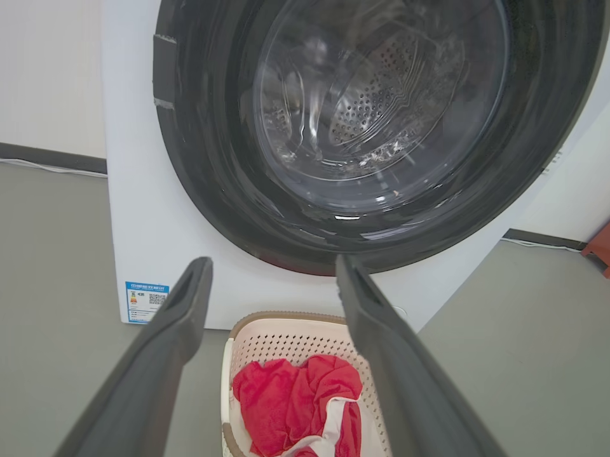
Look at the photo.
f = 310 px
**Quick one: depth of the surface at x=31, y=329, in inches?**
about 19.0 inches

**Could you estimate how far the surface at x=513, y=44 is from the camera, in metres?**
about 0.400 metres

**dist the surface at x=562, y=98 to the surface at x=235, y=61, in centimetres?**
about 40.5 centimetres

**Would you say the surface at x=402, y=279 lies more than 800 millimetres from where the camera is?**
no

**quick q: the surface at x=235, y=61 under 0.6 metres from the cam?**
yes

